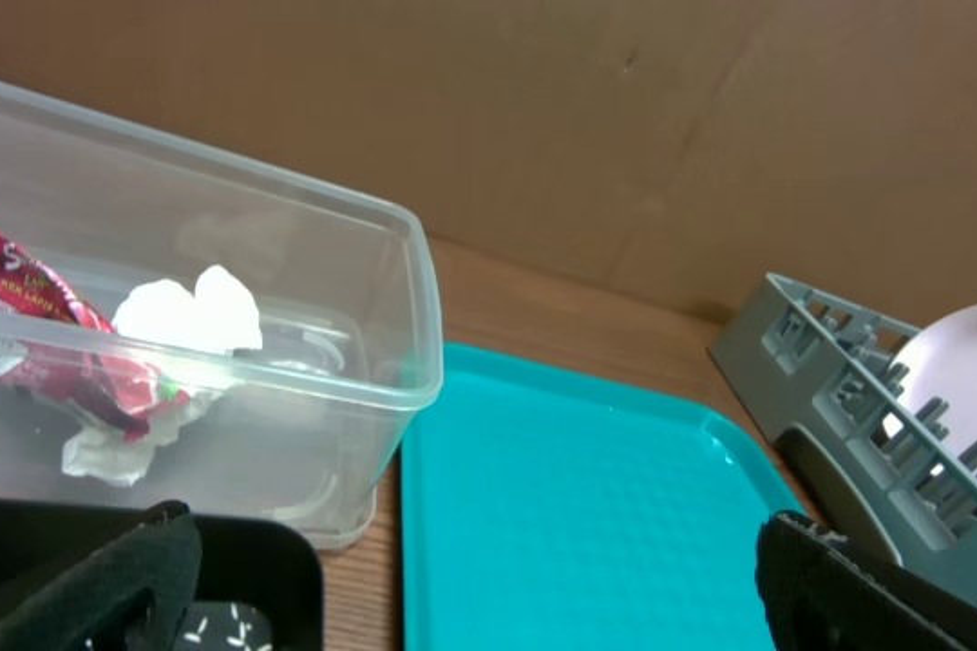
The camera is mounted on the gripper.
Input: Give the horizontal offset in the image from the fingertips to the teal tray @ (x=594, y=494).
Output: 2.9 in right.
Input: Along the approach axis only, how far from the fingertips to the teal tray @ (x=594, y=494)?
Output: Roughly 8.7 in.
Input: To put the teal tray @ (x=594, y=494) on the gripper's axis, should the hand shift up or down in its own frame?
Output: Down.
